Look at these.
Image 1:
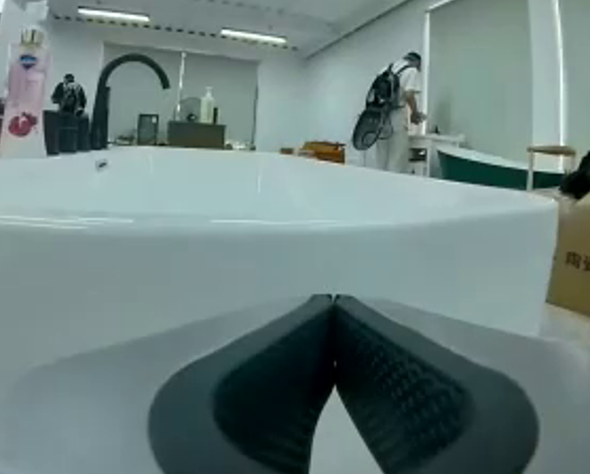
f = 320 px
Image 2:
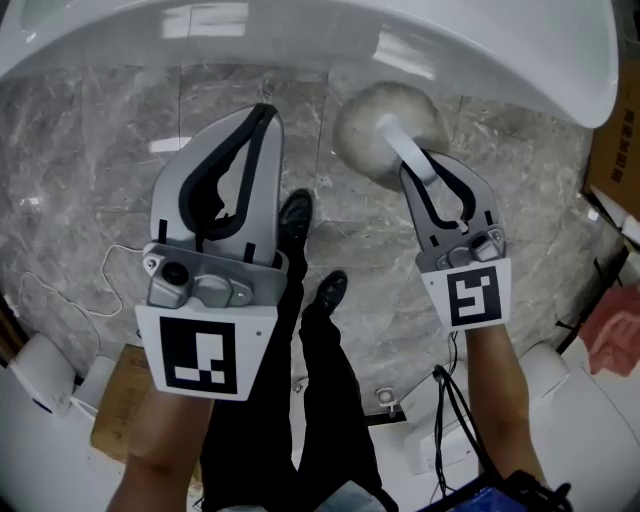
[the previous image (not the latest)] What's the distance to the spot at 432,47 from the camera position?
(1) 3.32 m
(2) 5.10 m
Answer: (1) 3.32 m
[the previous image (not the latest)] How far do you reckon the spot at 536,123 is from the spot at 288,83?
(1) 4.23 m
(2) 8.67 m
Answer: (1) 4.23 m
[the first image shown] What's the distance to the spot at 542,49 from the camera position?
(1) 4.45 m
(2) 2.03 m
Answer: (2) 2.03 m
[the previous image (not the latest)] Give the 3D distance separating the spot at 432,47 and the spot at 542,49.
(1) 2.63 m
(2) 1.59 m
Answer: (2) 1.59 m
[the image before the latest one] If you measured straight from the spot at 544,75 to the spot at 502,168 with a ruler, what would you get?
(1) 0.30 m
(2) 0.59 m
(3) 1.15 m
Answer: (3) 1.15 m
